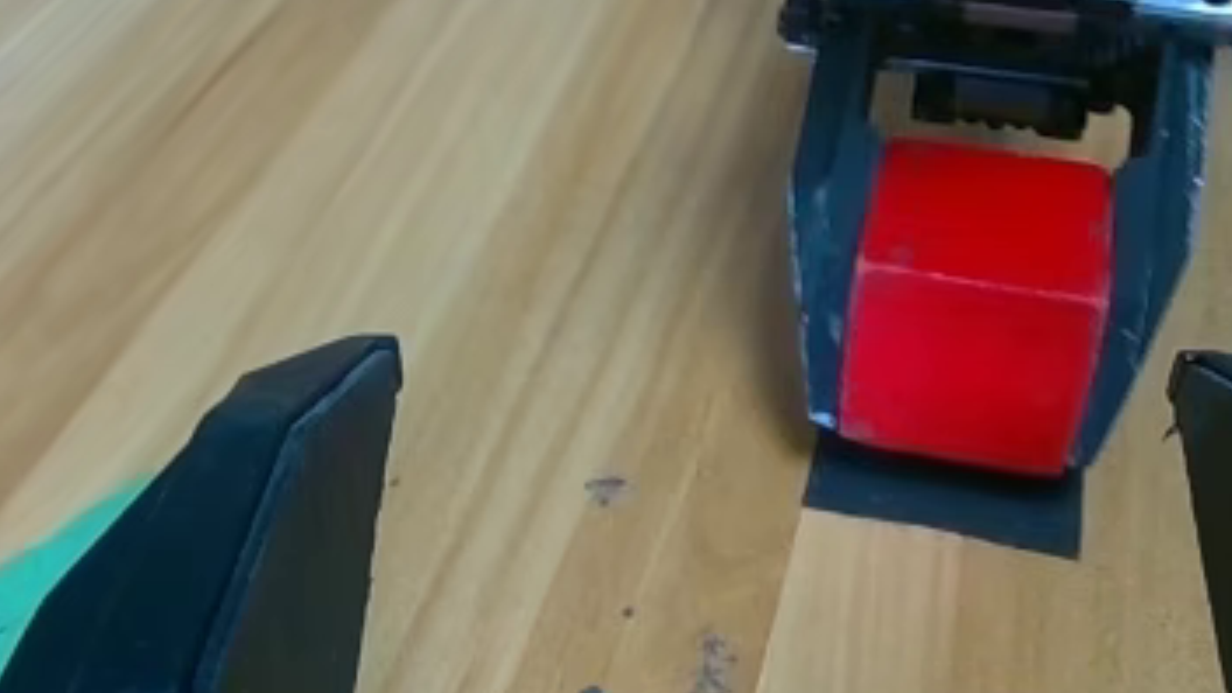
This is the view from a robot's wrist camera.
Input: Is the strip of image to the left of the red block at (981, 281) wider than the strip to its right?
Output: Yes.
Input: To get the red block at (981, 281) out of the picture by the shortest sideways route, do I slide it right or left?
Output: Right.
